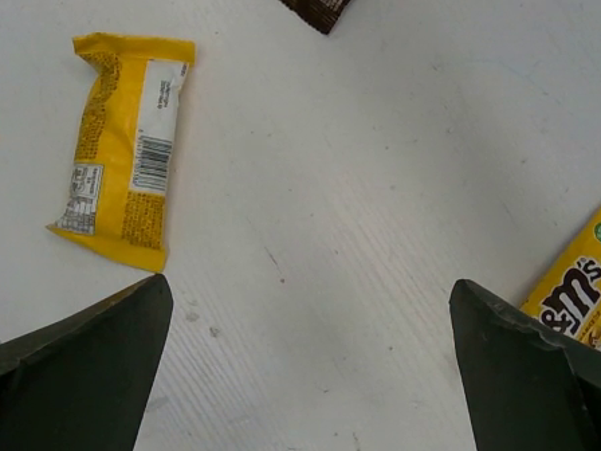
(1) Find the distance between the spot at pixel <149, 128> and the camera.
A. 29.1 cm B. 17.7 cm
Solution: A
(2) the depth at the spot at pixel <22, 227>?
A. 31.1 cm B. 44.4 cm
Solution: A
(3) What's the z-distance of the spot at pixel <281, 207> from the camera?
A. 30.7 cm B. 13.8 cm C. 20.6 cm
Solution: A
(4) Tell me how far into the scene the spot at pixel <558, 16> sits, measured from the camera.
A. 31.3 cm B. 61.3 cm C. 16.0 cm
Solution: A
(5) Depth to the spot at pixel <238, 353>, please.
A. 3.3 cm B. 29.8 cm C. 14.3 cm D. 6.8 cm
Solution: B
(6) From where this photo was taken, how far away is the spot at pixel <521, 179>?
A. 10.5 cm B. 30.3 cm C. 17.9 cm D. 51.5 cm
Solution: B
